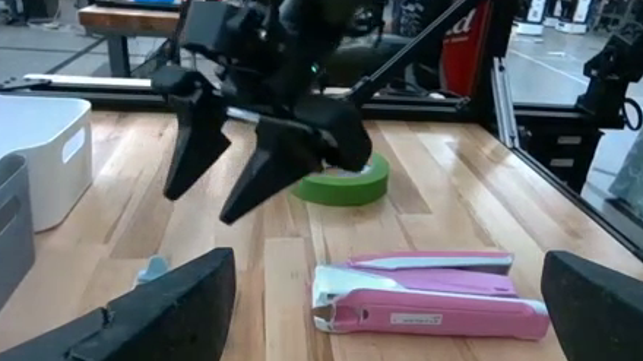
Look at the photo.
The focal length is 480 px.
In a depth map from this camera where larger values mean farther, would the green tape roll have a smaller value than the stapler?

No.

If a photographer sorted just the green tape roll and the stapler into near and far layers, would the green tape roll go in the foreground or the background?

The background.

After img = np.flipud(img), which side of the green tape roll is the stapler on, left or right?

Right.

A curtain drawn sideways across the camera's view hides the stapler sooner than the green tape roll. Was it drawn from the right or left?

Right.

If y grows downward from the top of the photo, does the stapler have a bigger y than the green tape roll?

Yes.

